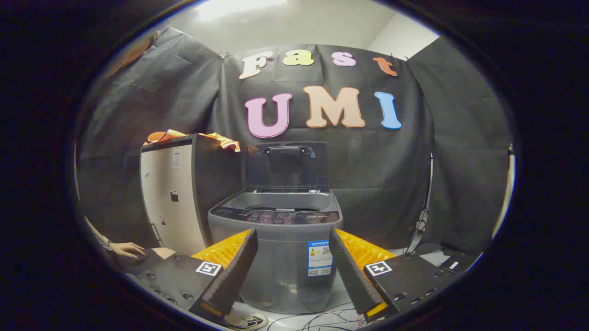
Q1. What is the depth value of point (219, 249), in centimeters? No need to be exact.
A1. Maybe 9 cm.

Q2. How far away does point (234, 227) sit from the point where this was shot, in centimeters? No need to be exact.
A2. 34 cm, roughly.

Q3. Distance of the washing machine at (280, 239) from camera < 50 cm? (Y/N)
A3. Y

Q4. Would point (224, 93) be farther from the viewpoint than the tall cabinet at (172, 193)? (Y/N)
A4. Y

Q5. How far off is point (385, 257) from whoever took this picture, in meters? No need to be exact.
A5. Around 0.08 m.

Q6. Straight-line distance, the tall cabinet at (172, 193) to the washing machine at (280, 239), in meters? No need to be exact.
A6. 0.38 m or so.

